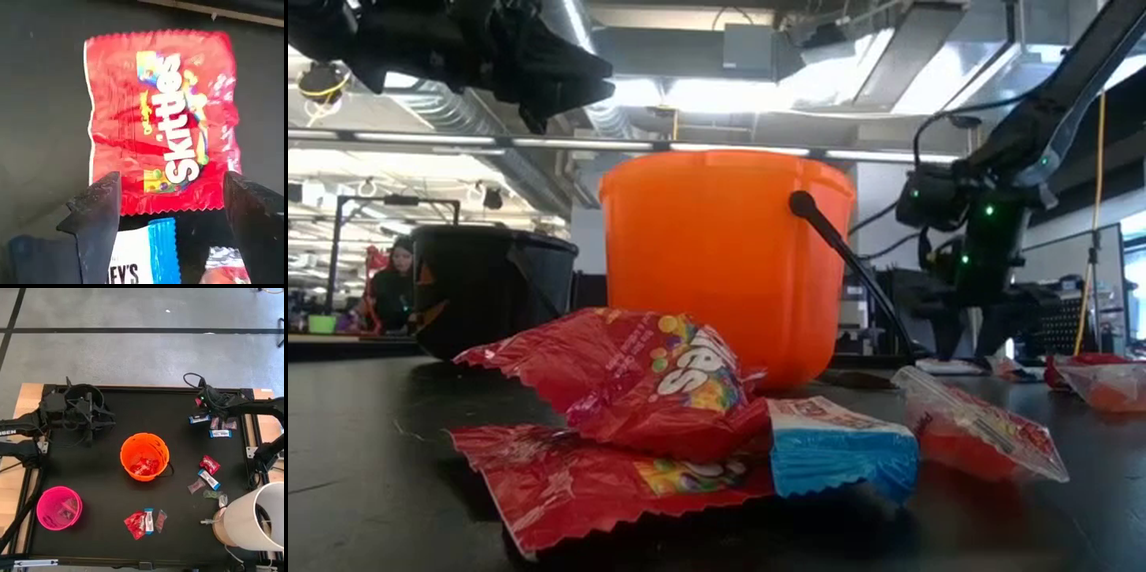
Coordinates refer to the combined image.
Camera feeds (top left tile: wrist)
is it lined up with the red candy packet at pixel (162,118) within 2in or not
yes
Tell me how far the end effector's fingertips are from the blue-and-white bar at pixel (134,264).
Estimated at 40mm.
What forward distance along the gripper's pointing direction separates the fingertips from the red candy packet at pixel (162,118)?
Something like 19mm.
